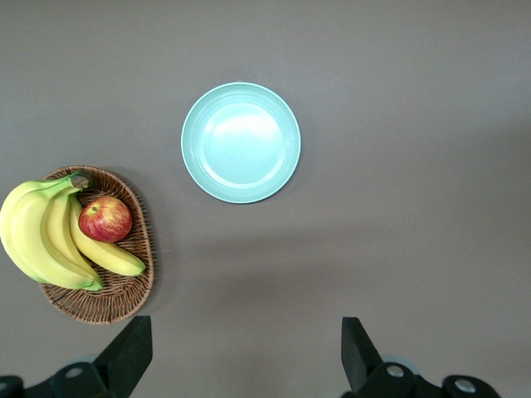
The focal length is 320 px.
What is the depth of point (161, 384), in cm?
60.8
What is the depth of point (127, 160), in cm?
55.6
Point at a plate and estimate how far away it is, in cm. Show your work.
Position in the image: (241, 138)
Endpoints: (198, 100), (283, 185)
Size in pixels = √((283 − 198)² + (185 − 100)²) = 120 px
Real size ≈ 19.9 cm
Depth = focal length × real size ÷ size in pixels = 320 × 19.9 ÷ 120 = 53.1 cm
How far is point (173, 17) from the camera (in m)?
0.527
